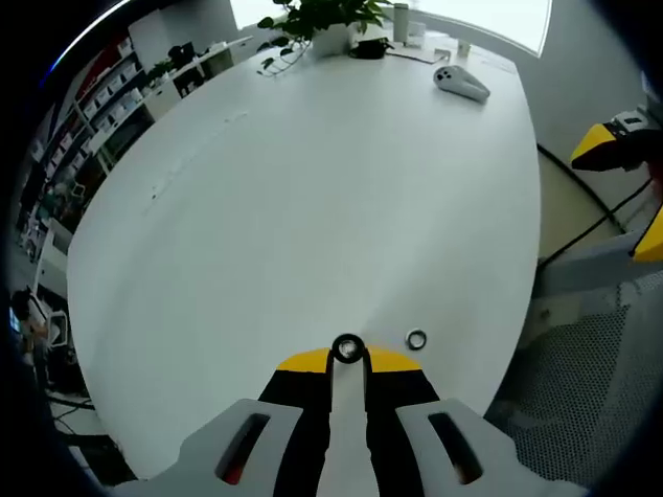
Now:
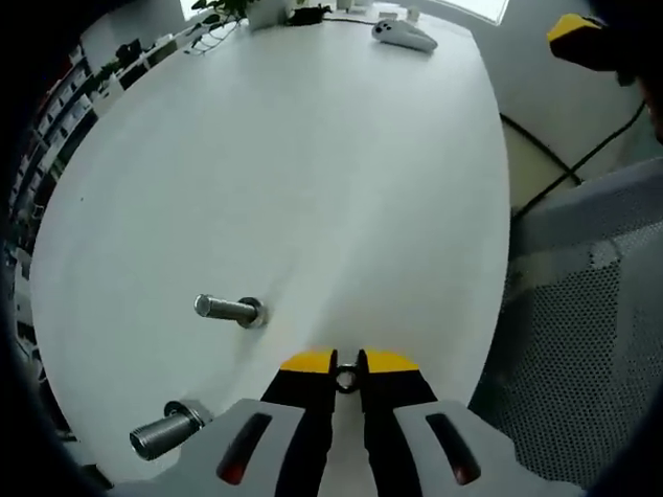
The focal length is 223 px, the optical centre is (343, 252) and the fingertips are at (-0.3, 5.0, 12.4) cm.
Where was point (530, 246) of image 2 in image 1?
[552, 290]
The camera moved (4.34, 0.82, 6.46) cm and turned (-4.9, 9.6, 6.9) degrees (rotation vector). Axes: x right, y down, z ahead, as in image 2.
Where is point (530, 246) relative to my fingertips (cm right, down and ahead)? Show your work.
In image 1: (552, 290)
Lens distortion: too large to triangulate
Estimated depth ~ 14.8 cm
Right of the camera ~ 16.9 cm
Down from the camera ~ -0.5 cm
From the fingertips = (right, down, depth) - fingertips = (16.9, -0.5, 14.8) - (-0.3, 5.0, 12.4) = (17.2, -5.5, 2.4) cm
Between the fingers? no
